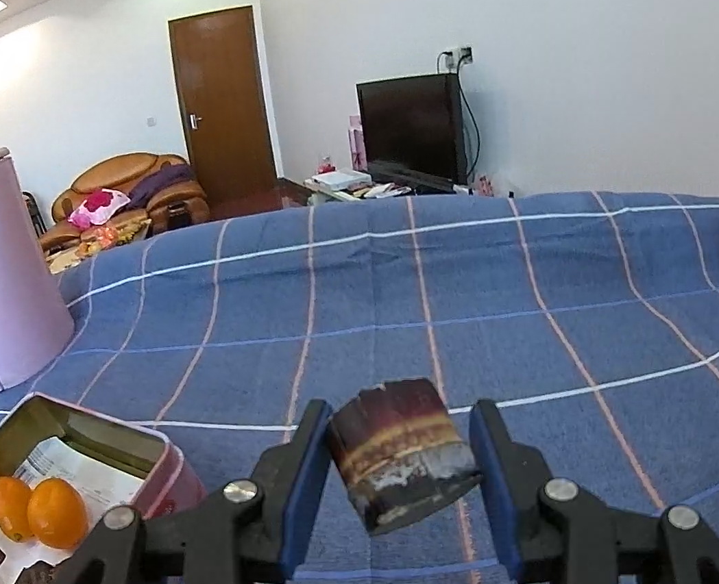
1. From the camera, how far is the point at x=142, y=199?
~10 feet.
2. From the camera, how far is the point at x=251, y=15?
~12 feet.
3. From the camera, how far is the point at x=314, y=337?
~1 foot.
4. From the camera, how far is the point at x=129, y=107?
~11 feet.
